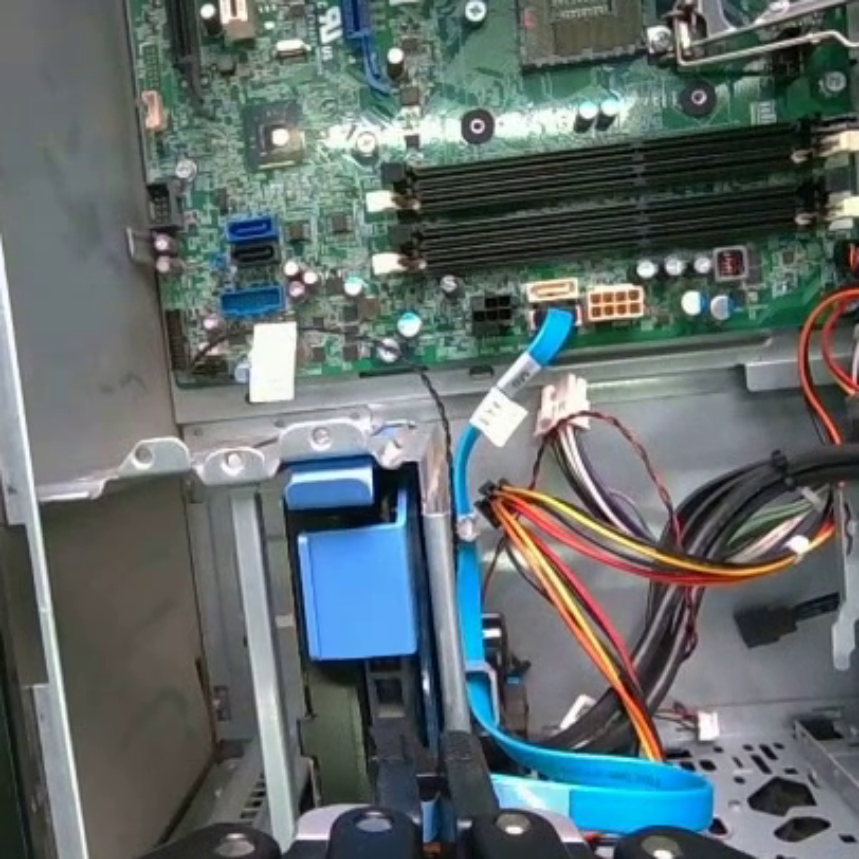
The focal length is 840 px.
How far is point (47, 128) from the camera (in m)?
0.241
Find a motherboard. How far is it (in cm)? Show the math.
Location: (426, 138)
Edge pixels: (144, 157), (854, 119)
Span in pixels = √((854 − 144)² + (157 − 119)²) = 711 px
Real span ≈ 24.4 cm
Distance from the camera = focal length × real span / span in pixels = 840 × 24.4 / 711 = 28.8 cm
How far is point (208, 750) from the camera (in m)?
0.310
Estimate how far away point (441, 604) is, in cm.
17.7
